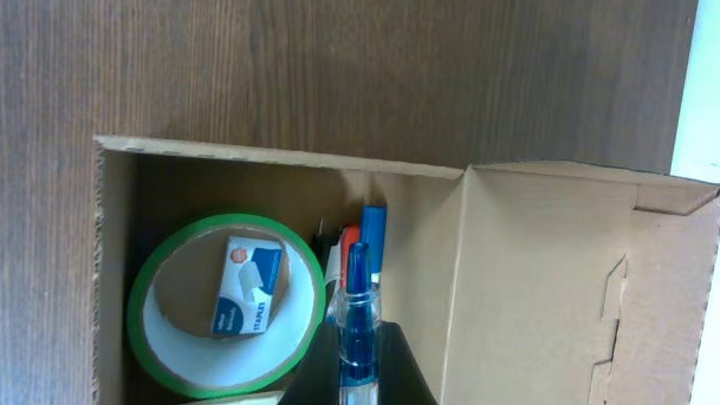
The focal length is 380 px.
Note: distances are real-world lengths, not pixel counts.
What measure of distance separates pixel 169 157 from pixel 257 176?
48 millimetres

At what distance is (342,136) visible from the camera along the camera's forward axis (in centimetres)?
25.0

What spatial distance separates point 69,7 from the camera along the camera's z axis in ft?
0.606

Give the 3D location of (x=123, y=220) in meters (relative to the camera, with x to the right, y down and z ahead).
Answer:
(-0.101, 0.008, 0.162)

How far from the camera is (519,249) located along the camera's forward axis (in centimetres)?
18.6

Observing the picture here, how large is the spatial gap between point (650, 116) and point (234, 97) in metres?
0.398

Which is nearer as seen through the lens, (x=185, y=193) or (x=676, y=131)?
(x=185, y=193)

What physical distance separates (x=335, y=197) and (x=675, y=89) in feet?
1.272

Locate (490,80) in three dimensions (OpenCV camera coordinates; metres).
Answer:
(0.100, -0.094, 0.294)

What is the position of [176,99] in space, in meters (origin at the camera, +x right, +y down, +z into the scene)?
(-0.100, -0.056, 0.209)

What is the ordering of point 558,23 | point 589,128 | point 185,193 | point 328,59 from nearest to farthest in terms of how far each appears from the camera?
point 185,193, point 328,59, point 558,23, point 589,128

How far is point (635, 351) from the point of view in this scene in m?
0.221

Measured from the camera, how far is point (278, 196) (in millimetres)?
233

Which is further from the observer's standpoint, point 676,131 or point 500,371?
point 676,131

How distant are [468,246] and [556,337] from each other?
8.5 cm

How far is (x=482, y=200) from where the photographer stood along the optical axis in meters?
0.173

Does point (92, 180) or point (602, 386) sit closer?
point (92, 180)

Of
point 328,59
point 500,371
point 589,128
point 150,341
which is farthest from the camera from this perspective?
point 589,128

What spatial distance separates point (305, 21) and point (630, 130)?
1.082 feet

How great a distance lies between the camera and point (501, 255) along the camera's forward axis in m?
0.182

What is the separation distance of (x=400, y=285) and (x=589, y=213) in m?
0.108

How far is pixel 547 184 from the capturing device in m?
0.187

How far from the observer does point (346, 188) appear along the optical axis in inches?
9.81
